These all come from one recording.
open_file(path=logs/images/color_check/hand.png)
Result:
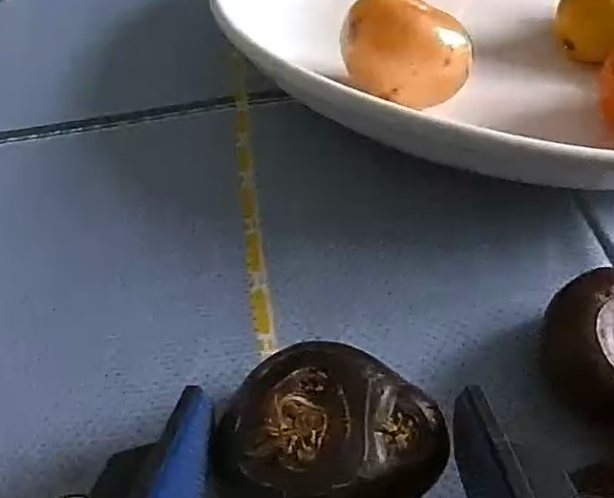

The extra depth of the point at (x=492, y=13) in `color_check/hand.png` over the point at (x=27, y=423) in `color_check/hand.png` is 0.129 m.
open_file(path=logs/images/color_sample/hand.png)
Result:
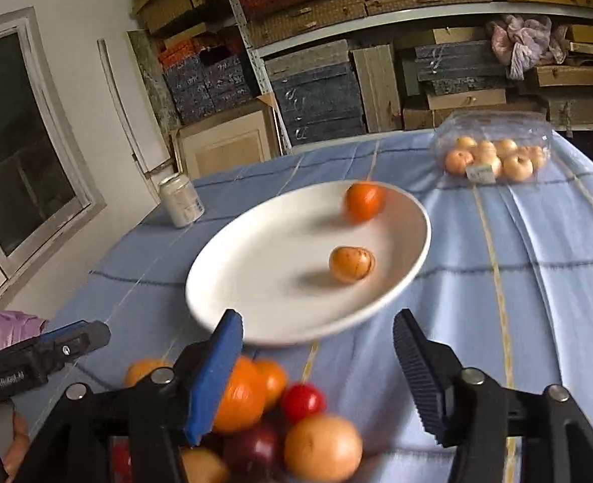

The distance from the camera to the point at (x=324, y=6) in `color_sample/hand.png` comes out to 0.996 m.
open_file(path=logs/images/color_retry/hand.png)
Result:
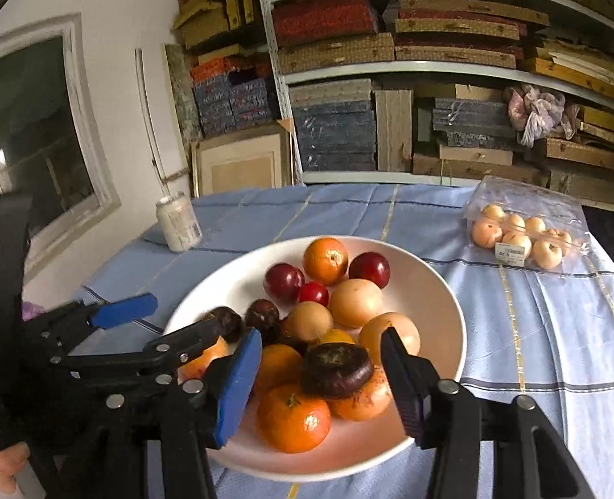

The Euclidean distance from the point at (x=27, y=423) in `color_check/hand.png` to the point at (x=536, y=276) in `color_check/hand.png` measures 0.144 m.
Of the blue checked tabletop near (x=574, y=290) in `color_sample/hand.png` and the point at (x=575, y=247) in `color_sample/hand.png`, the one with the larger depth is the point at (x=575, y=247) in `color_sample/hand.png`.
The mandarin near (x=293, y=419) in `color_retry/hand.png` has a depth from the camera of 0.132 m.
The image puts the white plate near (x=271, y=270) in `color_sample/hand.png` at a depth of 0.341 m.
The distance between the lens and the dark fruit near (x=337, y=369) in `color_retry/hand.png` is 0.139 m.
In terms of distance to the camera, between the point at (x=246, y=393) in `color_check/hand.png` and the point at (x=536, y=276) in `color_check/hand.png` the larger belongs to the point at (x=536, y=276) in `color_check/hand.png`.
